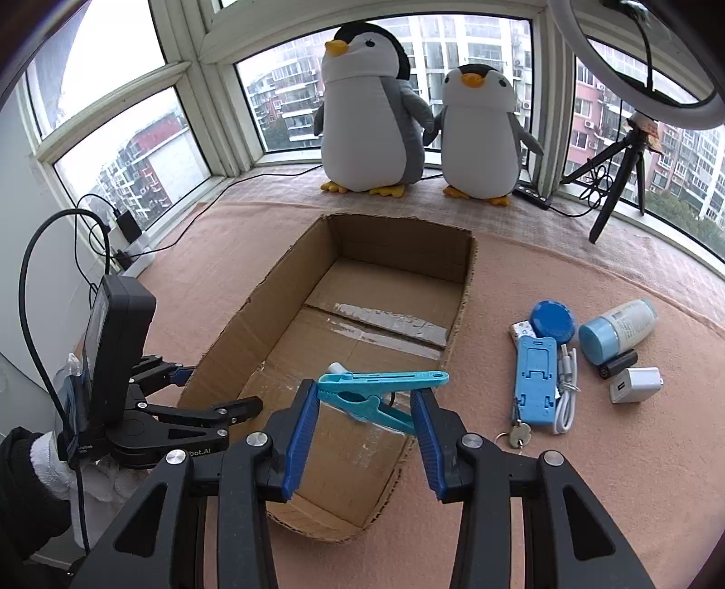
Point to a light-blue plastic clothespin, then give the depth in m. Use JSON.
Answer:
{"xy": [378, 391], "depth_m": 0.112}

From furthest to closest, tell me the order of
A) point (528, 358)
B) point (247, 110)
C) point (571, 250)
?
point (247, 110) > point (571, 250) > point (528, 358)

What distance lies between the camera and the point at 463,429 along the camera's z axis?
0.08 m

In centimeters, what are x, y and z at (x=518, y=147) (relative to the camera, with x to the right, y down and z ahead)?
(21.6, -23.4, 29.7)

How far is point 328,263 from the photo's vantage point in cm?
31.7

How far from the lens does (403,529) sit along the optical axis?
15.7cm

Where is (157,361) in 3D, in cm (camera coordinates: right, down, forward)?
(-19.8, 4.4, 21.3)

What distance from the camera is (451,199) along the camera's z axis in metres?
0.39

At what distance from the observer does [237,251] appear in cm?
39.3

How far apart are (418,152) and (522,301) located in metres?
0.28

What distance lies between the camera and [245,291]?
13.16 inches

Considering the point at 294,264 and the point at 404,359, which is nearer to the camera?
the point at 404,359

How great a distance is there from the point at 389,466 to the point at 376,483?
0.053 ft

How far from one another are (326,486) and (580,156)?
1.894 ft

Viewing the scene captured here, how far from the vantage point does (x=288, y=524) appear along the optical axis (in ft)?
0.39

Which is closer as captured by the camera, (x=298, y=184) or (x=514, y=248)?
(x=514, y=248)

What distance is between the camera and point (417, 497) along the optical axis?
171 millimetres

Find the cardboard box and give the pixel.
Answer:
(459, 317)

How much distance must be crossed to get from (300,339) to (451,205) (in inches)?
11.34
